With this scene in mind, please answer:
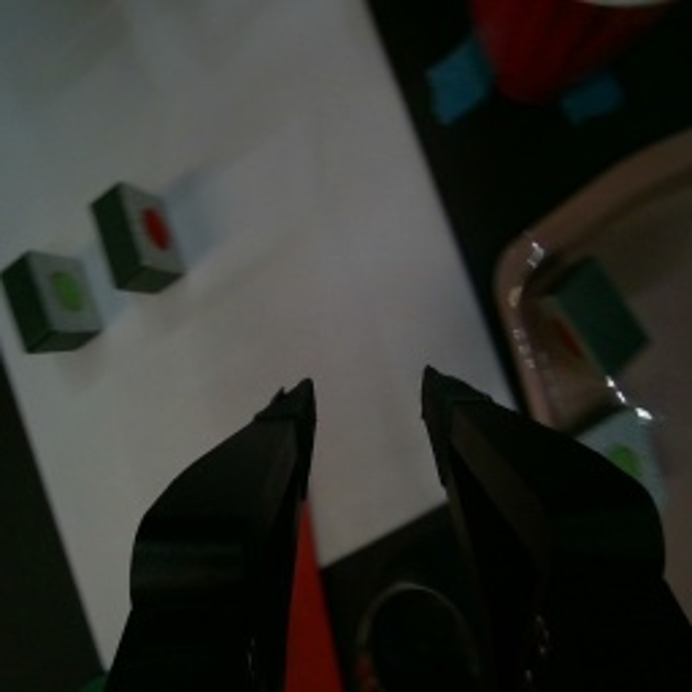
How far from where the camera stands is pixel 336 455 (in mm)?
247

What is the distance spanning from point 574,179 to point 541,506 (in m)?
0.191

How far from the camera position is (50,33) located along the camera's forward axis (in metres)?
0.269

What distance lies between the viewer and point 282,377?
0.250 m

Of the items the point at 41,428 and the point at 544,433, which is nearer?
the point at 544,433

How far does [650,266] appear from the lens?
21.5cm

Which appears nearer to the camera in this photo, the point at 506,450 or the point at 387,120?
the point at 506,450

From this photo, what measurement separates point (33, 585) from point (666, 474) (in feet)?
1.284

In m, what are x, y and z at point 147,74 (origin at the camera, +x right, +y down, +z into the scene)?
(-0.124, -0.125, 0.257)

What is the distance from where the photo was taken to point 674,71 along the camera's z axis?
8.33 inches

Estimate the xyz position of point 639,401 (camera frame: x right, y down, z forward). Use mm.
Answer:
(151, 21, 217)

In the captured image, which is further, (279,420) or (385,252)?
(385,252)

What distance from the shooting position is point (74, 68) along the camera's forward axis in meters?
0.266

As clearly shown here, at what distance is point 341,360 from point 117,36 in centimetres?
20.6

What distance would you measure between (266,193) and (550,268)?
16.1cm

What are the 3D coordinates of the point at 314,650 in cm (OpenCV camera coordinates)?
(-2.1, 13.9, 25.7)

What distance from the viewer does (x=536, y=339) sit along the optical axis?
8.94 inches

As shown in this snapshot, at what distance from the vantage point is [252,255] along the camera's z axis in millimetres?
248

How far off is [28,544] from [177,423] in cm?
13.2

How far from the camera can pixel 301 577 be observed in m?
0.257

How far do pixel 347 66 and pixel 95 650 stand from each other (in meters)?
0.320
